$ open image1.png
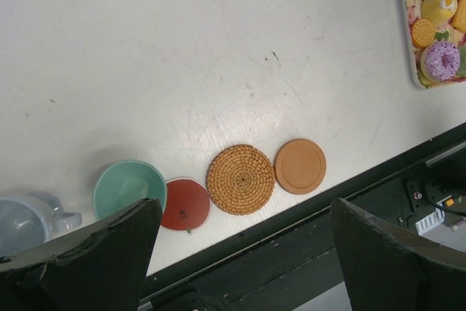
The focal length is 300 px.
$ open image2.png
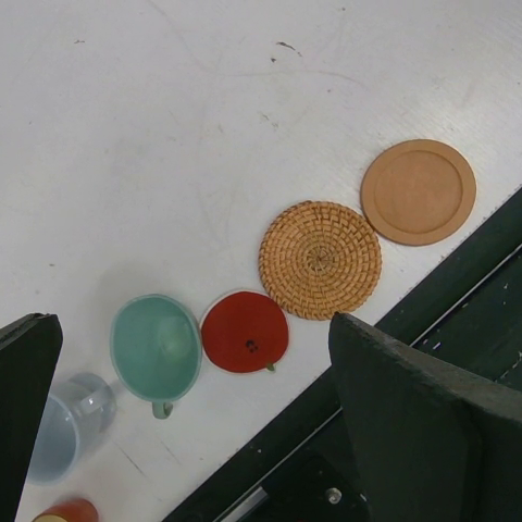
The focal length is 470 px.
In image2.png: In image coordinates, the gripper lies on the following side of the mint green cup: right.
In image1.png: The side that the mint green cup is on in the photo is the left.
